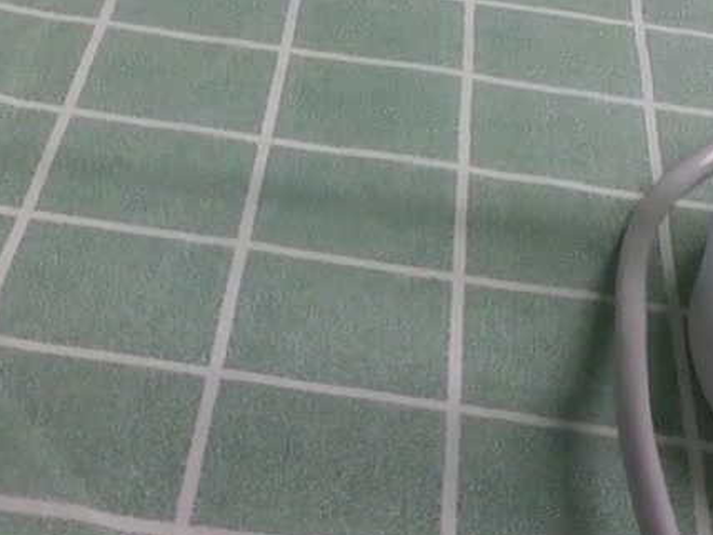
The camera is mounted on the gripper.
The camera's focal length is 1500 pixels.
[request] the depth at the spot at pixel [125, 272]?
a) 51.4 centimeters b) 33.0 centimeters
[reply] b
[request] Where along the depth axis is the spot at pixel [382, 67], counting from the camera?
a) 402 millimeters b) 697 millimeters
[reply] a
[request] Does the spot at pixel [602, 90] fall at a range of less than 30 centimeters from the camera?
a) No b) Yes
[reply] a
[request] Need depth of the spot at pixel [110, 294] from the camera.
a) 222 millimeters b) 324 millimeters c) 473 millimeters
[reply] b
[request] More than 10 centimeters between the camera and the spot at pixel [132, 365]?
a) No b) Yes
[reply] b
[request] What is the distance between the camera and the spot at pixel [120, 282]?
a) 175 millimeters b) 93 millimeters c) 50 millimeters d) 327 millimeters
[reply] d
